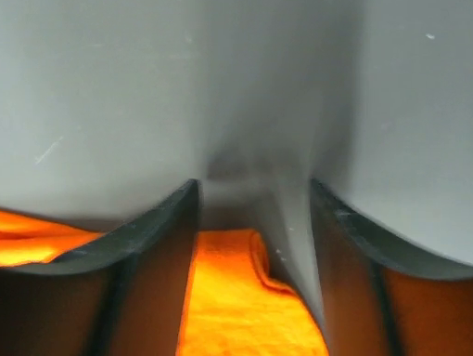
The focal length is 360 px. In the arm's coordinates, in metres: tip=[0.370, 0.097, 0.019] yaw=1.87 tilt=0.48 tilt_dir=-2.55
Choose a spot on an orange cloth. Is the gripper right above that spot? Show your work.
Orange cloth: at (242, 313)
Going straight down, the gripper lands at: (255, 179)
Error right in the image ~ -0.006 m
Error up in the image ~ -0.081 m
Image right, in the arm's axes = (cos(yaw), sin(yaw)) = (cos(1.87), sin(1.87)) = (-0.295, 0.956)
Image up, in the arm's axes = (-sin(yaw), cos(yaw)) = (-0.956, -0.295)
Move = error right * image right + error up * image up = -0.006 * (-0.295, 0.956) + (-0.081) * (-0.956, -0.295) = (0.079, 0.018) m
Target = tip + move = (0.370, 0.097) + (0.079, 0.018) = (0.449, 0.115) m
Length of the move = sqrt(0.079**2 + 0.018**2) = 0.081 m
Lined up (within 0.02 m)? 0.081 >= 0.02, so no
